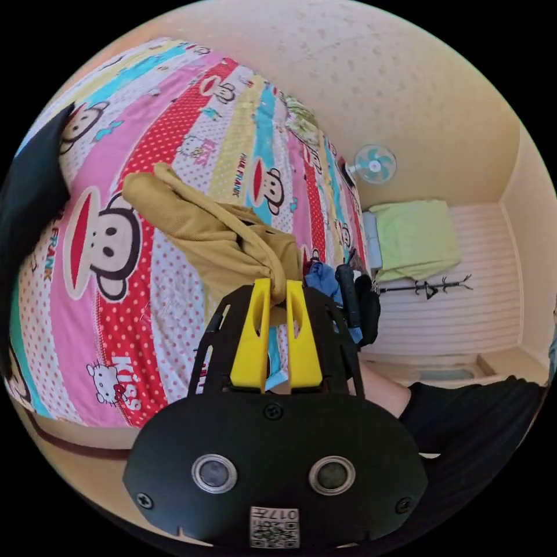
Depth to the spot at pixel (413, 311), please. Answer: Roughly 2.080 metres.
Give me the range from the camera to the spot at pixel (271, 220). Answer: Roughly 0.537 metres.
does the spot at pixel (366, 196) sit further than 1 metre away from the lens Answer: Yes.
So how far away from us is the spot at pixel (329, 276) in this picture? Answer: Roughly 0.606 metres.
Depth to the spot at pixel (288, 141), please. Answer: Roughly 0.673 metres.
